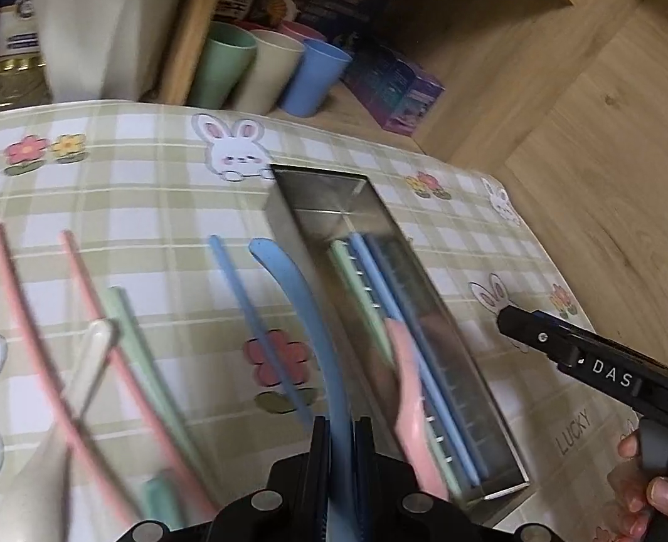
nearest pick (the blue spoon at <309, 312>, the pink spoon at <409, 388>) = the blue spoon
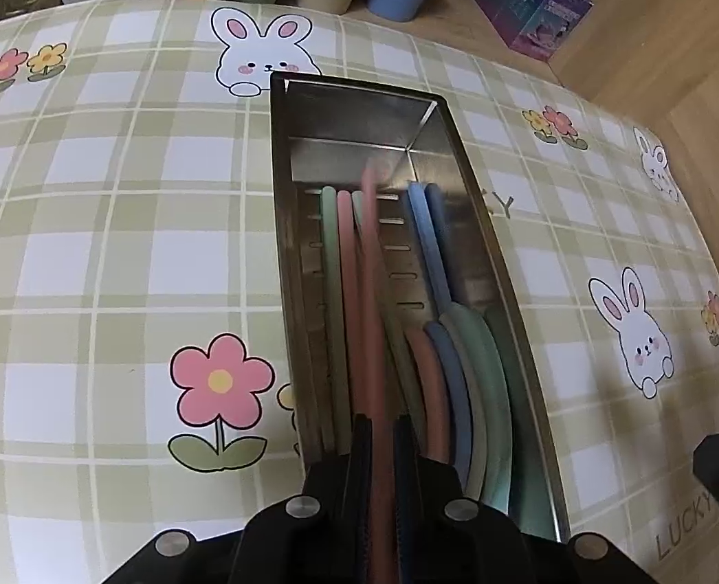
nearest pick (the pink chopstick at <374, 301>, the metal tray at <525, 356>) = the metal tray
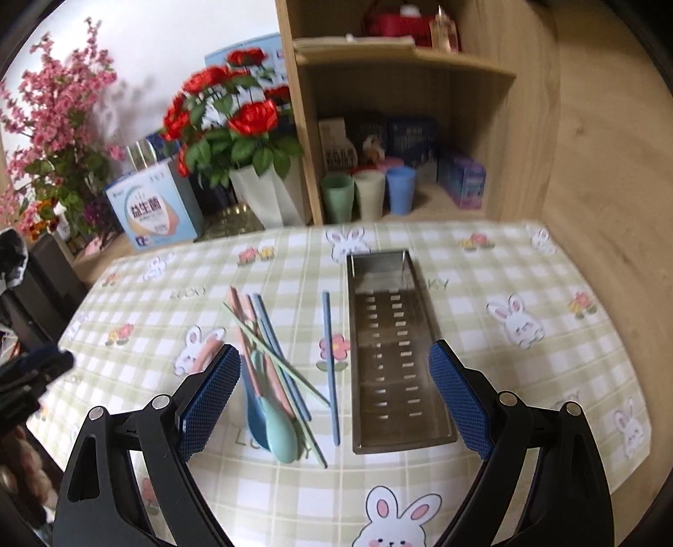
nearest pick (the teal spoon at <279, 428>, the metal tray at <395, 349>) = the teal spoon
